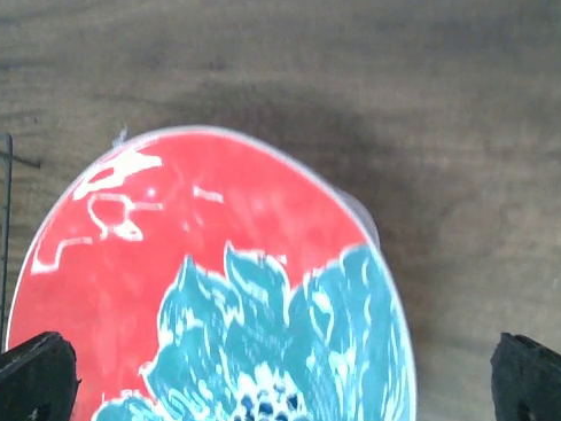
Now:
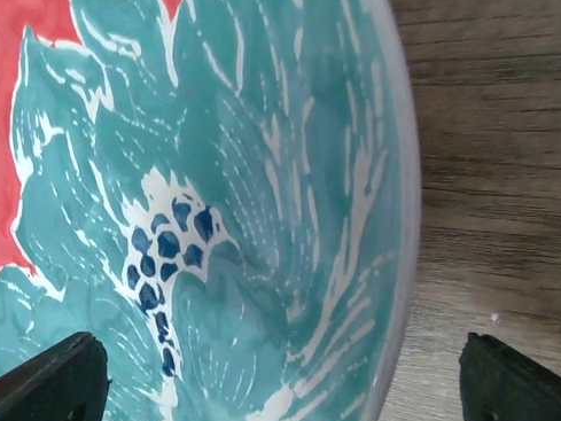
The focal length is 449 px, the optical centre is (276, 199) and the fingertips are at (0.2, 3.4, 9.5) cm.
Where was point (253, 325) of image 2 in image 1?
out of view
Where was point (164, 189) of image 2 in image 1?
[269, 377]
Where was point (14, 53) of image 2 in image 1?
[175, 268]
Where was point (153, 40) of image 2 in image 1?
[277, 295]
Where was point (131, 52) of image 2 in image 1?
[264, 295]
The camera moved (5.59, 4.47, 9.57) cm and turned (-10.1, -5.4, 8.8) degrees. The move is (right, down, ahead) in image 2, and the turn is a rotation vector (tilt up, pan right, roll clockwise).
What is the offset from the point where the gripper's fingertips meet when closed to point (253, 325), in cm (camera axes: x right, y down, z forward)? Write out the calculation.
Match in image 1: out of view, so can't triangulate
Estimated depth ≈ 11.0 cm
Right of the camera = (x - centre x) · depth / focal length = (253 - 276) · 11.0 / 449 = -0.6 cm
Down from the camera = (y - centre y) · depth / focal length = (325 - 199) · 11.0 / 449 = 3.1 cm
From the fingertips = (right, down, depth) - fingertips = (-0.6, 3.1, 11.0) - (0.2, 3.4, 9.5) = (-0.8, -0.3, 1.5) cm
If I closed now, would that point be between the fingertips? maybe
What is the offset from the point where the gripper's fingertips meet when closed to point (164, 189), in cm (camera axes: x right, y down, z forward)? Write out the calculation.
Match in image 1: (269, 377)
Lens distortion: small
With the camera's turn undone = (269, 377) rotated by (10.1, 5.4, -8.8) degrees = (331, 287)
Disparity in x = 331 - 164 = 167 px
Pixels from centre = 331 - 276 = 55 px
Depth = (focal length · move right - pixels from centre · move ahead) / disparity = (449 · 5.59 - 55 · 9.57) / 167 = (2509.91 - 526.35) / 167 = 1983.56 / 167 = 11.9 cm
Right of the camera = (x - centre x) · depth / focal length = (164 - 276) · 11.9 / 449 = -3.0 cm
Down from the camera = (y - centre y) · depth / focal length = (189 - 199) · 11.9 / 449 = -0.3 cm
From the fingertips = (right, down, depth) - fingertips = (-3.0, -0.3, 11.9) - (0.2, 3.4, 9.5) = (-3.2, -3.7, 2.4) cm
If I closed now, would that point be between the fingertips? no
